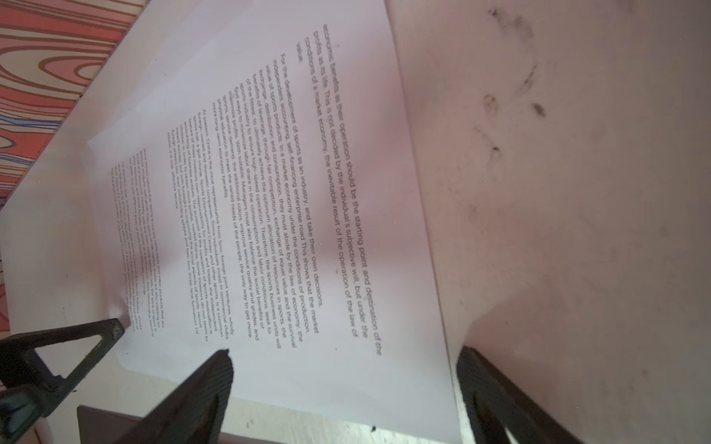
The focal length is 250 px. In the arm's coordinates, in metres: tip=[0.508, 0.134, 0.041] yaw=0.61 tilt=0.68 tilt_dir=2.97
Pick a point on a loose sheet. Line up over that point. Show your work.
Loose sheet: at (270, 191)
Where the gripper would land: (366, 336)
Error right in the picture ≈ -0.059 m
Error up in the picture ≈ 0.067 m
Picture right, in the arm's axes = (cos(yaw), sin(yaw)) = (cos(0.61), sin(0.61)) = (0.820, 0.573)
Picture up, in the arm's axes = (-sin(yaw), cos(yaw)) = (-0.573, 0.820)
Move = error right × picture right + error up × picture up = -0.059 × (0.820, 0.573) + 0.067 × (-0.573, 0.820) = (-0.087, 0.021) m
Target = tip + move = (0.508, 0.134) + (-0.087, 0.021) = (0.421, 0.155) m
Length of the move = √((-0.087)² + 0.021²) = 0.089 m
Lined up to begin with (within 0.02 m)? 0.089 ≥ 0.02, so no
